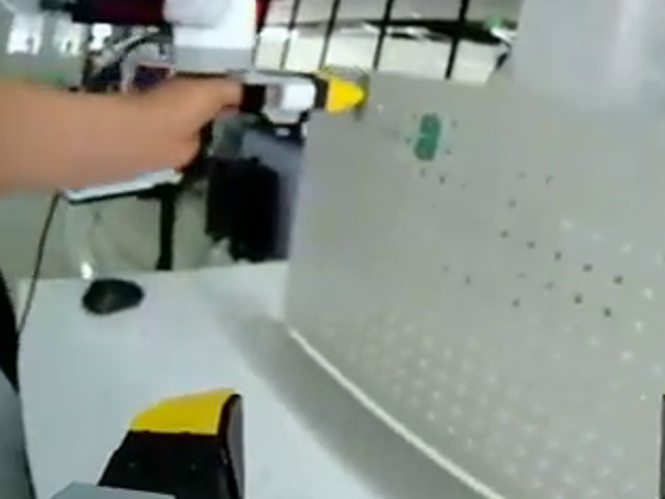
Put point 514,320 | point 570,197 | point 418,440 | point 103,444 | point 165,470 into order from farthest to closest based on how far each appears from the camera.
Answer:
1. point 418,440
2. point 103,444
3. point 514,320
4. point 570,197
5. point 165,470

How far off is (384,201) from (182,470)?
0.397 metres

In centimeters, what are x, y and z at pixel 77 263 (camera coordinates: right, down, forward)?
(-158.9, 13.6, 247.0)

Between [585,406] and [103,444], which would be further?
[103,444]

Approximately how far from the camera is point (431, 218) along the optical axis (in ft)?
1.340

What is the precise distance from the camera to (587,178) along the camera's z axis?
0.917 feet

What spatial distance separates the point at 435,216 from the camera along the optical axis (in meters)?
0.404

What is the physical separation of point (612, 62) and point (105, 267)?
3.241 m

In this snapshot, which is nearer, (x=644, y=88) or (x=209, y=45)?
(x=209, y=45)

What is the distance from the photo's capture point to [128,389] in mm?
465

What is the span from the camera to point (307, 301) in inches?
23.75

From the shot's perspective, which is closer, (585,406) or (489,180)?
(585,406)

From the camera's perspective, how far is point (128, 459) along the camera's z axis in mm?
85

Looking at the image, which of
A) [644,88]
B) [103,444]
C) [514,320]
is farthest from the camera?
[644,88]

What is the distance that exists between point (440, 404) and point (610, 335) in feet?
0.640

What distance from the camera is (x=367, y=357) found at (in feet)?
1.667

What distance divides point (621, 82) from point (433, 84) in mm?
2547

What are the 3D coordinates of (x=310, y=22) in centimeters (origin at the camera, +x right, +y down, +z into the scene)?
(-38.9, -271.9, 503.3)

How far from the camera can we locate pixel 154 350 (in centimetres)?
54.8

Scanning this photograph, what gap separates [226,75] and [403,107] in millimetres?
182

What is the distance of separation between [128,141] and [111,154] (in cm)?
1.7

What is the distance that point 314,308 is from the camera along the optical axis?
0.590 m

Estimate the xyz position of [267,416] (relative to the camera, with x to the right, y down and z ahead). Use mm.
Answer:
(-79, 184, 475)
